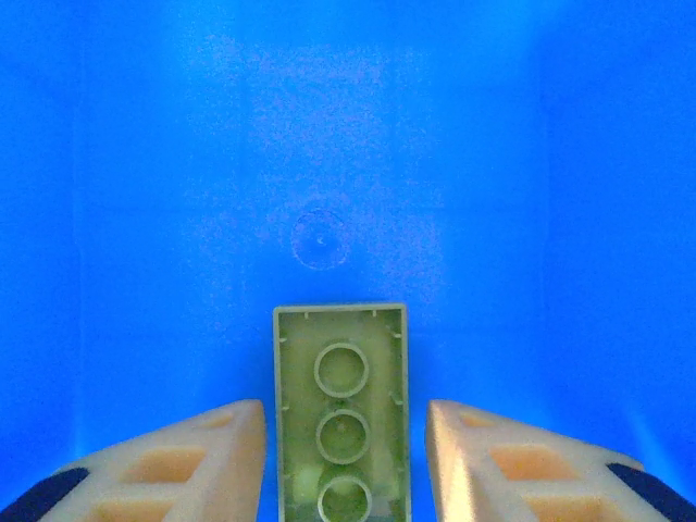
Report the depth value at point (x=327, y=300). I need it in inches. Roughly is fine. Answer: 5 in from the camera.
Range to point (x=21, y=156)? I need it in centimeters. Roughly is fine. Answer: Around 9 cm.
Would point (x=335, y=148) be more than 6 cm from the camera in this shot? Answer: Yes.
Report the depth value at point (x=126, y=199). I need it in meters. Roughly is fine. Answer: About 0.11 m from the camera.
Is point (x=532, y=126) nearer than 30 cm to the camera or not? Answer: Yes.
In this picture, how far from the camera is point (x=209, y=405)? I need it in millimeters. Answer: Estimated at 112 mm.
